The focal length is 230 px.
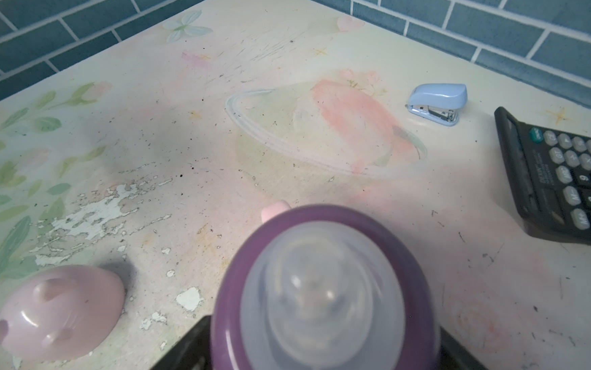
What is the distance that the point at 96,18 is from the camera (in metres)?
0.467

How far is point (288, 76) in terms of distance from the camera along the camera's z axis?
362 millimetres

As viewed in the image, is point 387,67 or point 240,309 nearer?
point 240,309

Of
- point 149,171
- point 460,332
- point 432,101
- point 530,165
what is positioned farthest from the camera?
point 149,171

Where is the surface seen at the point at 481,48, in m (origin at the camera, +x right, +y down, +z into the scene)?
(0.286, -0.195, 0.339)

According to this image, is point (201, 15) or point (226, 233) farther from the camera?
point (201, 15)

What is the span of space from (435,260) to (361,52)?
32.1 cm

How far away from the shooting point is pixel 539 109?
277 mm

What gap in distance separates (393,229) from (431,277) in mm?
49

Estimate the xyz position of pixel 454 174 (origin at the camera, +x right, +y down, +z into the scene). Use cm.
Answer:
(17.6, -1.1, 24.2)

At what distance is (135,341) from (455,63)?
19.74 inches

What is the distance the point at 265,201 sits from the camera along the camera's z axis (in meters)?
0.250

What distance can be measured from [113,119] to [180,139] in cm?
12.1

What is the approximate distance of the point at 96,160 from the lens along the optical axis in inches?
12.14

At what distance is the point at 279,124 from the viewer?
0.309 m

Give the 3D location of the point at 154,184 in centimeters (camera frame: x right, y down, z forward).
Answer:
(-16.4, 0.0, 27.8)

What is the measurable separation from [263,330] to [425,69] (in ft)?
1.305

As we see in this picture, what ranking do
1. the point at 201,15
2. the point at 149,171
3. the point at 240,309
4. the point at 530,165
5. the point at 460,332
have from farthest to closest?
the point at 201,15 → the point at 149,171 → the point at 530,165 → the point at 460,332 → the point at 240,309

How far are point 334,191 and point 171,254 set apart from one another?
17.5 centimetres

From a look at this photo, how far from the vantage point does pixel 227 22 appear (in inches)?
18.55

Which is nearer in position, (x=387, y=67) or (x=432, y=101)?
(x=432, y=101)

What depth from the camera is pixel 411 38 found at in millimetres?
415

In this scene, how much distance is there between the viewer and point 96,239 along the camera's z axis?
248mm
